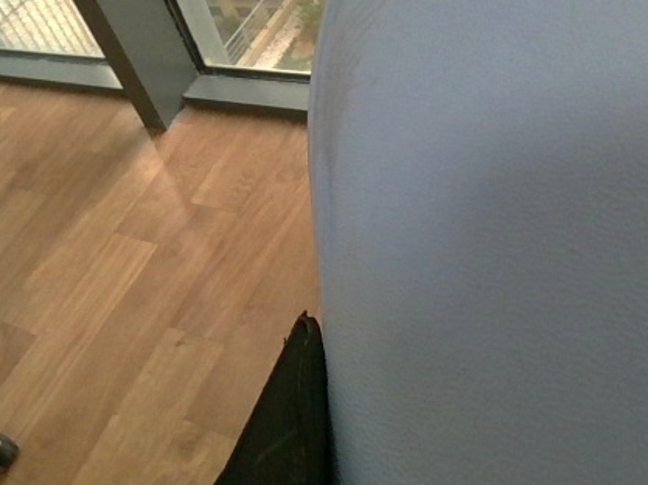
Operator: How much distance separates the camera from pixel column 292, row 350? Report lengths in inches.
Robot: about 3.3 in
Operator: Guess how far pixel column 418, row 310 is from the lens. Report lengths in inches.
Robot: about 2.8 in
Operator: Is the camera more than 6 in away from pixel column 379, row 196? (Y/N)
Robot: N
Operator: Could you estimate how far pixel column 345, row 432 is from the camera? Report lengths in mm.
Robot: about 79 mm
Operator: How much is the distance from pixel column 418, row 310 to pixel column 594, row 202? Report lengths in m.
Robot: about 0.023 m
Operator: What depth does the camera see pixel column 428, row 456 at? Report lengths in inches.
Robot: about 2.7 in
